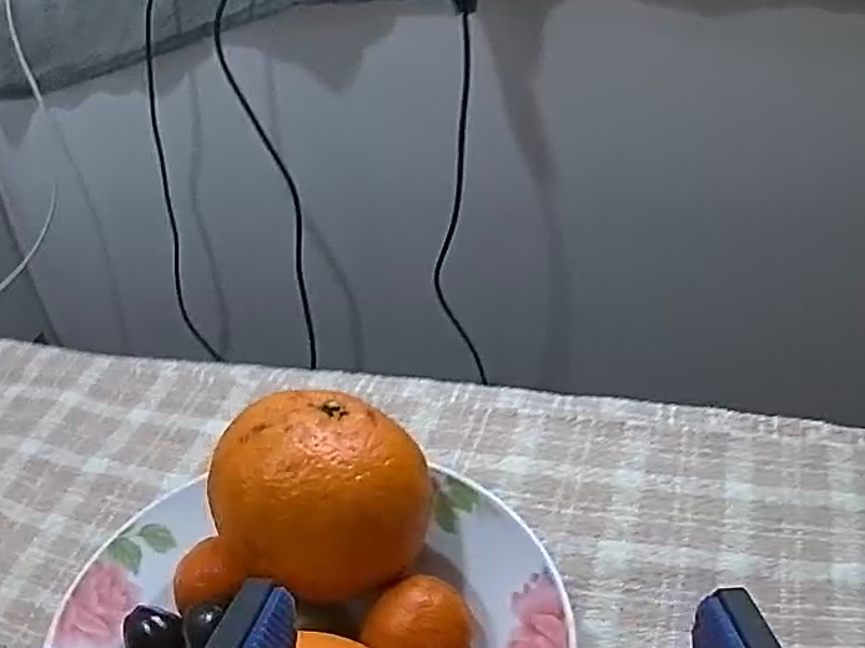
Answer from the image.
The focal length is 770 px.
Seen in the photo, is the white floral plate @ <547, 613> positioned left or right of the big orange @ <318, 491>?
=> Right.
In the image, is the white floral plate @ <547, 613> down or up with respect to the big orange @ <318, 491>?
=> Down.
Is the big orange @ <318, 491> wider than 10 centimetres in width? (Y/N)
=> N.
